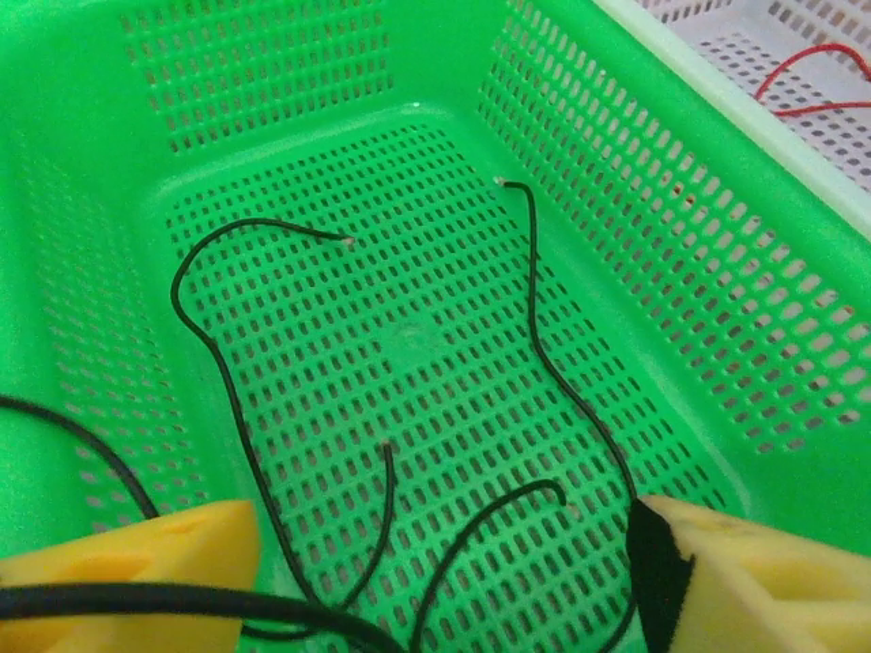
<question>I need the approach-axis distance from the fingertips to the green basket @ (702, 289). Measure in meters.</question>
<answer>About 0.142 m, forward only.</answer>
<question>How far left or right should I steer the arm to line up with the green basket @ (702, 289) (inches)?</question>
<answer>4.4 in right to line up with the green basket @ (702, 289).</answer>
